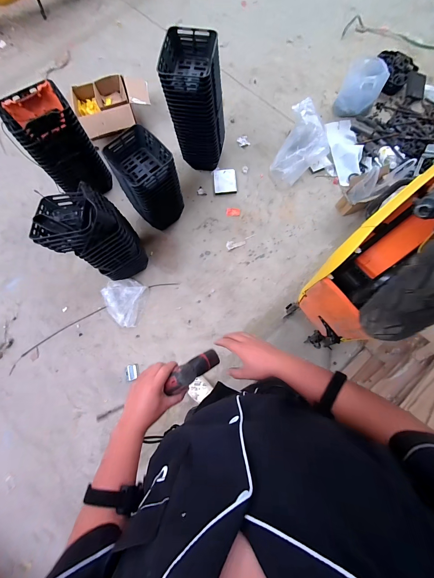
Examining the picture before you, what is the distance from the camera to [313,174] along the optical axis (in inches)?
77.88

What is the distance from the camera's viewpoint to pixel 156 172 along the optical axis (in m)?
1.38

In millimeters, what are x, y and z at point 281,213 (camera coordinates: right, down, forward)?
(501, -583, 1892)

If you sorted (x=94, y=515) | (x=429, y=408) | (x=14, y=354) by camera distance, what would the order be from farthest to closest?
(x=14, y=354) > (x=429, y=408) > (x=94, y=515)

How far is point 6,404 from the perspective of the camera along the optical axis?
58.79 inches

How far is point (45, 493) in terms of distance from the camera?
138.3 centimetres

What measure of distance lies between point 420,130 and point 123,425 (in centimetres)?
286.9

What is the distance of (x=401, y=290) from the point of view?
263 mm

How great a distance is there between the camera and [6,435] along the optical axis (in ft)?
4.71

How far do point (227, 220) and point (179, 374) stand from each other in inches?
60.35

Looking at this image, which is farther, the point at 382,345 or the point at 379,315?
the point at 382,345

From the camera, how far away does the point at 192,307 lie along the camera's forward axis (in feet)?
5.49

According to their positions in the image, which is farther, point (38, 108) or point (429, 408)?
point (38, 108)

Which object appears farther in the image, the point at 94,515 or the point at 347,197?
the point at 347,197

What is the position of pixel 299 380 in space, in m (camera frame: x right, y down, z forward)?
(0.155, 0.172, 0.459)

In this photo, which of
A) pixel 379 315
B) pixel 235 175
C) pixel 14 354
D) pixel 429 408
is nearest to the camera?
pixel 379 315

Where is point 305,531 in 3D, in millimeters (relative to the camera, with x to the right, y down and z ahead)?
(64, 177, 178)

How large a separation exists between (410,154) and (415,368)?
1.68 m

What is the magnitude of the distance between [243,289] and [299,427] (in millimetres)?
1463

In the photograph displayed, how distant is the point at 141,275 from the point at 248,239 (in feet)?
2.64

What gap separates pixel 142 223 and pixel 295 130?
138.4 cm

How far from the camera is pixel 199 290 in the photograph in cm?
172.2

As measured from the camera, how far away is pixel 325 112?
2.29m
